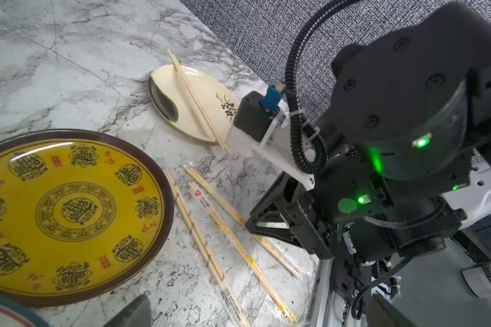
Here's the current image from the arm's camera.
The hand-frame displacement from the fingertips to the white plate near x=215, y=95 is 7 cm to the left, 4 cm up and 34 cm forward.
